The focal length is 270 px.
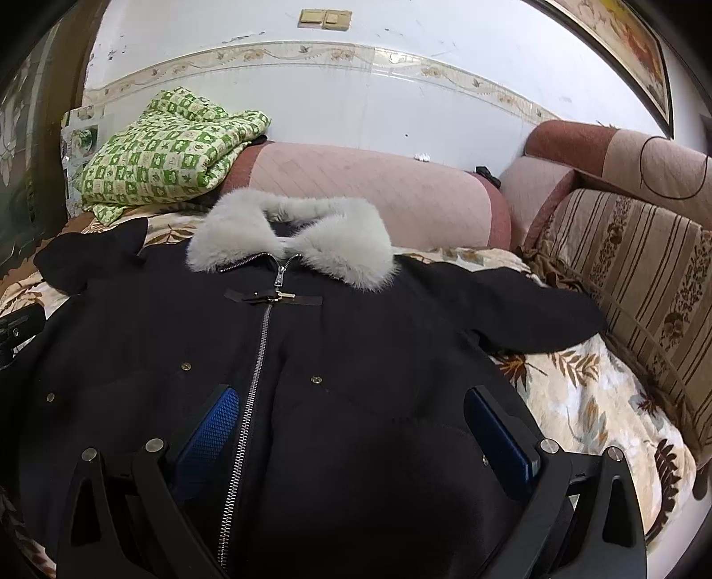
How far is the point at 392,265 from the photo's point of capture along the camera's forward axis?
1.369 ft

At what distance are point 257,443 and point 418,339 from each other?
0.200 meters

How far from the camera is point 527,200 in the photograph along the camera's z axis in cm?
67.3

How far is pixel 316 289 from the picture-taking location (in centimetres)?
37.2

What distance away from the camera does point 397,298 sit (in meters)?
0.370

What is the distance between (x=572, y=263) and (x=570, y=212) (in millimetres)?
159

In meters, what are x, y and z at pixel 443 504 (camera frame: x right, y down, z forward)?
(0.054, 0.116, 0.124)

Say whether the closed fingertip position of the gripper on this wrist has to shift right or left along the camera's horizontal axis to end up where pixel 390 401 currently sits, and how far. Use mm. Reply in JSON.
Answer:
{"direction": "right", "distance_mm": 31}

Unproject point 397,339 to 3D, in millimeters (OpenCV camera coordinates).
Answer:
(49, 35, 294)

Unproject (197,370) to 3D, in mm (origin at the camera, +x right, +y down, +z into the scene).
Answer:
(-138, 56, 212)

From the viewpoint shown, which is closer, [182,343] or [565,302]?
[182,343]

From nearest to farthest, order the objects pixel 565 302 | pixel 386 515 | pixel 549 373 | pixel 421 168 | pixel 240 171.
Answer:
pixel 386 515 < pixel 549 373 < pixel 565 302 < pixel 240 171 < pixel 421 168

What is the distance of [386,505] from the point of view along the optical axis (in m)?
0.129

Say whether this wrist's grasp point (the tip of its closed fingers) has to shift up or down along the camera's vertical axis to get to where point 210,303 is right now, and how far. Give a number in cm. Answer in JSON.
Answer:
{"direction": "up", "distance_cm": 4.1}

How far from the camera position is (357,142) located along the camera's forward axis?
784mm

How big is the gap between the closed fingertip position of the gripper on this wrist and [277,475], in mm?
85

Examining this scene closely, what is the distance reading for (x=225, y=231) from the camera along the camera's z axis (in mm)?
378

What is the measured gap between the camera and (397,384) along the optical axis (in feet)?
0.763

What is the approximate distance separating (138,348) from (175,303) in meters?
0.087

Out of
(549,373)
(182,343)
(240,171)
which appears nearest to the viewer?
(182,343)

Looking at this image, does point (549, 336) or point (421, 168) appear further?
point (421, 168)

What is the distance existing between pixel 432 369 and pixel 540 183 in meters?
0.775

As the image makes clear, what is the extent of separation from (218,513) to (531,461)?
0.541ft

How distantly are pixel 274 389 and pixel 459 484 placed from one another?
161 mm

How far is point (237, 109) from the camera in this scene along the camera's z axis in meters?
0.681

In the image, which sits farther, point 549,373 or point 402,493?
point 549,373

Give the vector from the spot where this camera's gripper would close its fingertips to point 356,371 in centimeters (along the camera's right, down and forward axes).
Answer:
(0.3, 2.1, 11.5)
